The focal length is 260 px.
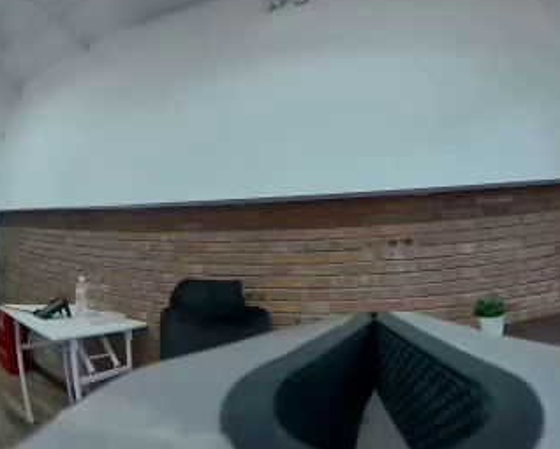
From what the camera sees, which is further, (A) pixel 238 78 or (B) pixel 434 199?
(A) pixel 238 78

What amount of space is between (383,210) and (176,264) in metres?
1.14

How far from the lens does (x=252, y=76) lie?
138.9cm

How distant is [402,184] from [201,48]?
1.58 meters

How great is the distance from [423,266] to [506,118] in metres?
0.82

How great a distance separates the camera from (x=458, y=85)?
0.97 metres

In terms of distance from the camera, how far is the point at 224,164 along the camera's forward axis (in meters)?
1.35

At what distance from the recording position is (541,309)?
2.722ft

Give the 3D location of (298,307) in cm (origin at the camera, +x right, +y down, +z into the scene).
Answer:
(7.6, 38.7, 125.6)

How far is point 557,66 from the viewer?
0.75 meters

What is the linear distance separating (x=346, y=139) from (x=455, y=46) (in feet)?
2.74

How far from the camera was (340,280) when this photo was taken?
1202 millimetres

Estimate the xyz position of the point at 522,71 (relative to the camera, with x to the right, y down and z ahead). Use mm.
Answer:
(1217, -776, 839)

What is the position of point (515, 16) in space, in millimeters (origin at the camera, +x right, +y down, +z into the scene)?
(1352, -1248, 864)

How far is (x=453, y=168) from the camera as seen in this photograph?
0.95m

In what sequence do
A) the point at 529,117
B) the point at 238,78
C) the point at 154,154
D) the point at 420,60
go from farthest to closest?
the point at 154,154 → the point at 238,78 → the point at 420,60 → the point at 529,117

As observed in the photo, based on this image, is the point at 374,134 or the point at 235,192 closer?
the point at 374,134

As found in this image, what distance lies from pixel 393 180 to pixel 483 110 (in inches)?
22.94

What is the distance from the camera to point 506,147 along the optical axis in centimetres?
85.9

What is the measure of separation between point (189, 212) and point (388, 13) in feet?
5.43

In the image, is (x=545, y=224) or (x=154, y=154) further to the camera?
(x=154, y=154)

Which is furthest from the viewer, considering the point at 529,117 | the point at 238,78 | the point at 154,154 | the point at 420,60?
the point at 154,154

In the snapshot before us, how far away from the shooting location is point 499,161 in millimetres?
868
